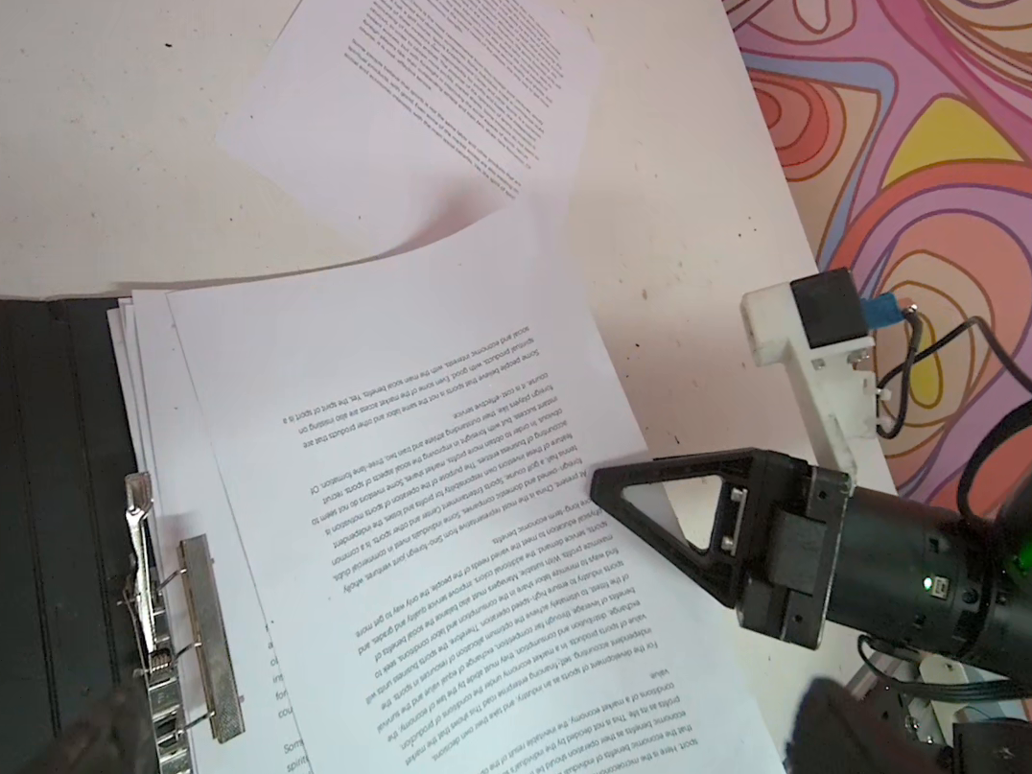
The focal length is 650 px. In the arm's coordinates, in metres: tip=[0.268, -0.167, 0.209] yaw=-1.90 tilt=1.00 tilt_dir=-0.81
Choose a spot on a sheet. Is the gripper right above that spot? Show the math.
Sheet: pixel (413, 111)
Where the gripper would land: (155, 676)
Offset right in the image ≈ 0.103 m
Offset up in the image ≈ 0.296 m
Image right, in the arm's axes = (cos(yaw), sin(yaw)) = (cos(-1.90), sin(-1.90)) = (-0.323, -0.946)
Image up, in the arm's axes = (-sin(yaw), cos(yaw)) = (0.946, -0.323)
Move = offset right × image right + offset up × image up = 0.103 × (-0.323, -0.946) + 0.296 × (0.946, -0.323) = (0.247, -0.193) m
New position = tip + move = (0.268, -0.167) + (0.247, -0.193) = (0.515, -0.360) m
Length of the move = √(0.247² + (-0.193)²) = 0.313 m
Lined up (within 0.02 m)? 0.313 ≥ 0.02, so no
